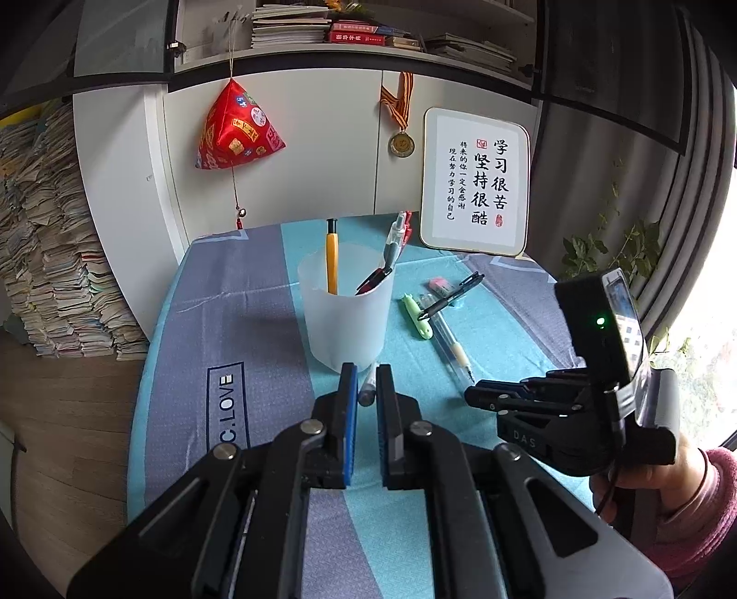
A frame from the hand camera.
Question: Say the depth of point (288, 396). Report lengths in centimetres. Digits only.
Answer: 23.0

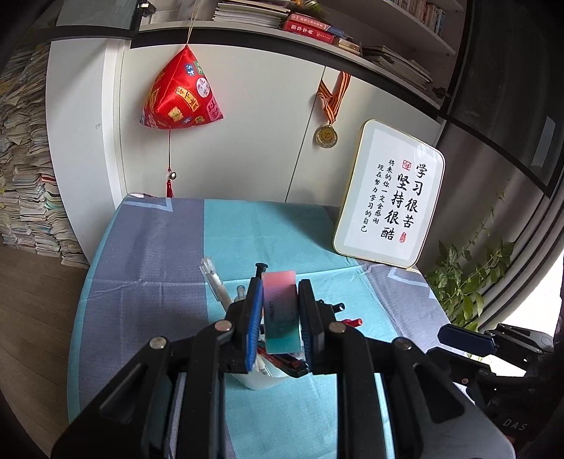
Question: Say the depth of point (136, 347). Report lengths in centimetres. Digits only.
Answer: 16.8

